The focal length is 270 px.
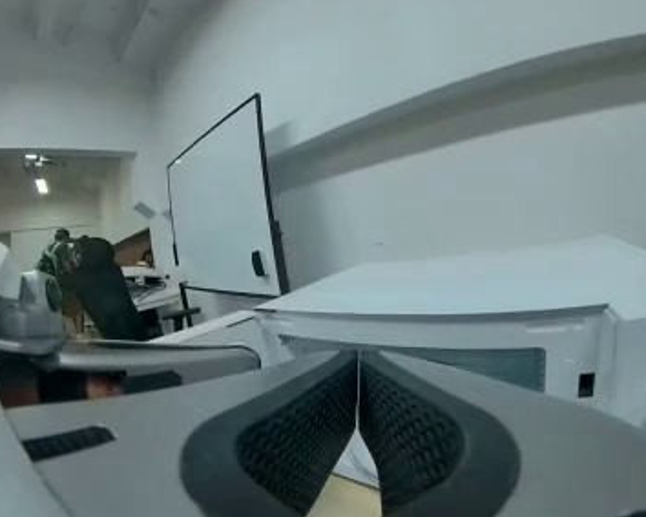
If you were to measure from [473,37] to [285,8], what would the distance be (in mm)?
1043

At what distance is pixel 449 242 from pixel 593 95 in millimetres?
696

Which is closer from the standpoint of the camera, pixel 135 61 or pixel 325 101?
pixel 325 101

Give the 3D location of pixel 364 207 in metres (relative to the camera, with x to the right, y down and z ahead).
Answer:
(0.177, -0.223, 1.180)

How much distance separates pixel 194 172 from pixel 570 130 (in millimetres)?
1874

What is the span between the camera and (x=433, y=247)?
992mm

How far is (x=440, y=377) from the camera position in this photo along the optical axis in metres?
0.085

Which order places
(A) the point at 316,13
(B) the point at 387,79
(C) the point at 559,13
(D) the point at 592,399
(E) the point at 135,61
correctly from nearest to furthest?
1. (D) the point at 592,399
2. (C) the point at 559,13
3. (B) the point at 387,79
4. (A) the point at 316,13
5. (E) the point at 135,61

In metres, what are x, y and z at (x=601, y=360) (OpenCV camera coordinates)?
(0.194, 0.082, 0.135)

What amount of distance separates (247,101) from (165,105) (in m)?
1.816

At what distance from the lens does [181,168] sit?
175.8 centimetres

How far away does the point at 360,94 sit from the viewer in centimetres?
92.8

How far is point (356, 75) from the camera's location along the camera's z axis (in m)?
0.922

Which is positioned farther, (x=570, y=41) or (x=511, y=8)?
(x=511, y=8)

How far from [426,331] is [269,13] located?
176.0 cm

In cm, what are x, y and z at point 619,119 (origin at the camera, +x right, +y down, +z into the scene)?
(84.9, -38.5, 45.8)

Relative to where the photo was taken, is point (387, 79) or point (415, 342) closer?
point (415, 342)

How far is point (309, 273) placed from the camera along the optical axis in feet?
4.895

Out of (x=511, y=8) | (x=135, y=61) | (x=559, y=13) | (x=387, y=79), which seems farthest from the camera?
(x=135, y=61)

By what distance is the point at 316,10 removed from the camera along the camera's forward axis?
982 mm

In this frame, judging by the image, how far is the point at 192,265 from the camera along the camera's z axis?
182.5cm

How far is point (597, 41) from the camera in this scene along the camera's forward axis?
0.371 meters

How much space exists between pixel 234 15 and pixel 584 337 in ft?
7.343
